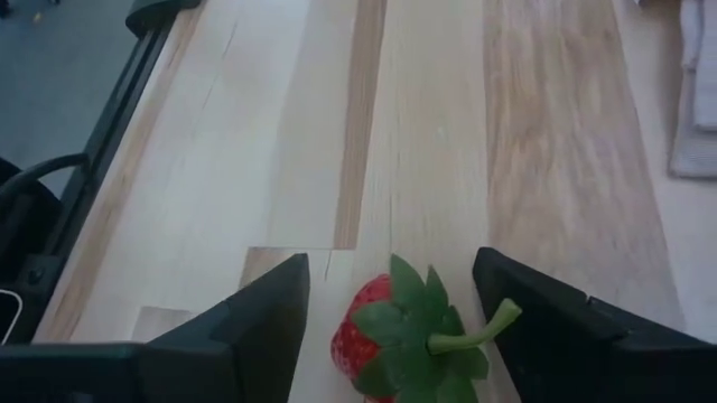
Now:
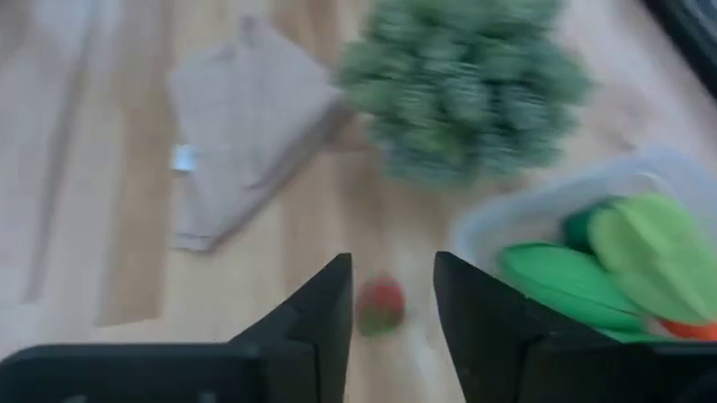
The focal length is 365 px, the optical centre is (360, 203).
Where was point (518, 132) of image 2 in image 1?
out of view
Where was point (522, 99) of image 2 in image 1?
out of view
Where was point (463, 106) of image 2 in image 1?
out of view
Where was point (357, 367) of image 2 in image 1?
out of view
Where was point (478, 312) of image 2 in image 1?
on the gripper
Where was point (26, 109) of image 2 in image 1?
out of view
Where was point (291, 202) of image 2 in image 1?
out of view
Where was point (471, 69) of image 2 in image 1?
out of view
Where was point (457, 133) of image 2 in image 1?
out of view
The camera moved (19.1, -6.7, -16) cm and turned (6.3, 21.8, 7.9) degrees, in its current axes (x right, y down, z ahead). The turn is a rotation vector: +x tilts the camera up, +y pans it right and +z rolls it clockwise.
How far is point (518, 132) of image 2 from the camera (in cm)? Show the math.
Same point in image 1: out of view, so can't triangulate
Estimated depth ~ 20.0 cm
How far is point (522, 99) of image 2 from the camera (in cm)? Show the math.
Same point in image 1: out of view, so can't triangulate
Estimated depth ~ 19.3 cm
